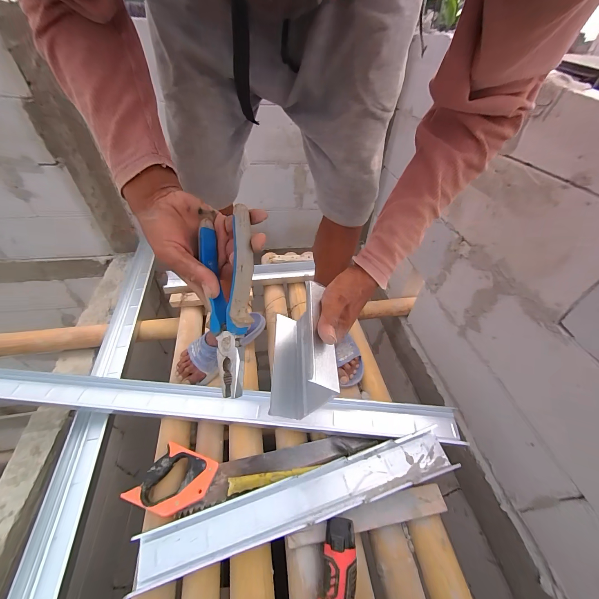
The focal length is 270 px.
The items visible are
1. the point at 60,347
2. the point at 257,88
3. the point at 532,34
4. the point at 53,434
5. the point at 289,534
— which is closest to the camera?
the point at 532,34

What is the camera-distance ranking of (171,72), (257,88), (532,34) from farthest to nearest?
(257,88)
(171,72)
(532,34)

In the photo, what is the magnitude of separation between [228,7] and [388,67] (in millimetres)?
212

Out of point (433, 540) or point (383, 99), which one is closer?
point (383, 99)

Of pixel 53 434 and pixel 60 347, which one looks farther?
pixel 60 347

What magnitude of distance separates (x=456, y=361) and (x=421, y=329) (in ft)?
0.583

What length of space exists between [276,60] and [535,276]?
61.0cm

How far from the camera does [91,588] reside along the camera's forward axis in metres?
0.803

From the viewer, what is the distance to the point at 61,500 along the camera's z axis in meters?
0.555

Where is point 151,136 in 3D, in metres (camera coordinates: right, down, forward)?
(-0.162, -0.179, 0.292)

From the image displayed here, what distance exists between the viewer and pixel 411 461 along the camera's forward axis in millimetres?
537

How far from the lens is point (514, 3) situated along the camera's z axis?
177mm

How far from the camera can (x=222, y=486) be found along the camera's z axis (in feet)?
1.752

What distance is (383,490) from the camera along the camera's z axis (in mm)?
506

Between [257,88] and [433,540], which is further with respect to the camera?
[433,540]

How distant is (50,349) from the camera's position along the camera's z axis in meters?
0.837

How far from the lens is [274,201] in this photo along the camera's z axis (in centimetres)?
117.0

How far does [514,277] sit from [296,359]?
0.543m

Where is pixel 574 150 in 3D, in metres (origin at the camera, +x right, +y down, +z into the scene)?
(0.476, -0.258, 0.460)

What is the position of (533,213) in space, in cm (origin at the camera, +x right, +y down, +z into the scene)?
(46.8, -17.3, 53.4)

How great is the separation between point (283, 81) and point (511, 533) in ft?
3.383

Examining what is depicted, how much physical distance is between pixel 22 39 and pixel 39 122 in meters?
0.209

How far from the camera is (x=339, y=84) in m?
0.378
